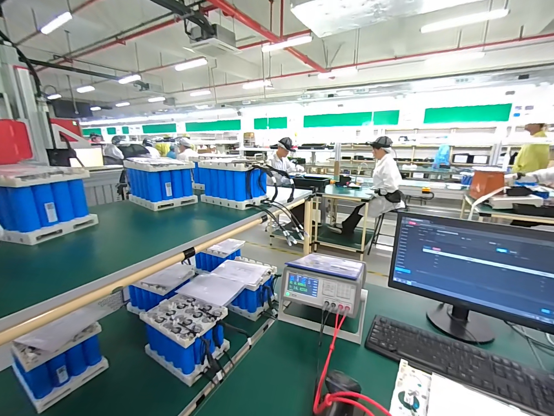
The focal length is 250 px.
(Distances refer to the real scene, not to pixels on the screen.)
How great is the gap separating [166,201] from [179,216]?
77mm

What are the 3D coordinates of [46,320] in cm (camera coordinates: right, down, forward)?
(-38.0, 18.6, 41.2)

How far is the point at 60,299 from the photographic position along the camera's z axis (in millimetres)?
413

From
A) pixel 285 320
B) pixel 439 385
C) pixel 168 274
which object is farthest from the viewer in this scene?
pixel 168 274

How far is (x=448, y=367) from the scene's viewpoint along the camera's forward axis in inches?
24.97

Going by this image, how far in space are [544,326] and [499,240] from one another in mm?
247

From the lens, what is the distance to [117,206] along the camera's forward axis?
141.7cm

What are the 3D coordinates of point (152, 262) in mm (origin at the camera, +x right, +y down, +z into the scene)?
(-273, 120, 548)

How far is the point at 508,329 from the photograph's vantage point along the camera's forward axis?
793 millimetres

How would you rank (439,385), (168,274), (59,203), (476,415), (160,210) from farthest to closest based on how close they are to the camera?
(168,274)
(160,210)
(59,203)
(439,385)
(476,415)

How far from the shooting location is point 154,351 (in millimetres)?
845

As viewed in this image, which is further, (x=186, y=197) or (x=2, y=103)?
(x=2, y=103)

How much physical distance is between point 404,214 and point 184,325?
2.642 feet

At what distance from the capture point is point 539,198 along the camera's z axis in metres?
2.047

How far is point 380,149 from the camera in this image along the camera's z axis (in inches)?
105.15

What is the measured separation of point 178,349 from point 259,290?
366 millimetres

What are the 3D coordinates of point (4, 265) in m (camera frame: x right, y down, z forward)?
(-0.473, 0.099, 0.434)

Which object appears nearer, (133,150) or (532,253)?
(532,253)

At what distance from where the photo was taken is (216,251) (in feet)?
4.235

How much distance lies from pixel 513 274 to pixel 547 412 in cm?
31.3

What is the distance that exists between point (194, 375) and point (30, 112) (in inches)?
52.36

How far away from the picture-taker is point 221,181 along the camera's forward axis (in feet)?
3.121

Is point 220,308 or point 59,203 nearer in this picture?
point 59,203
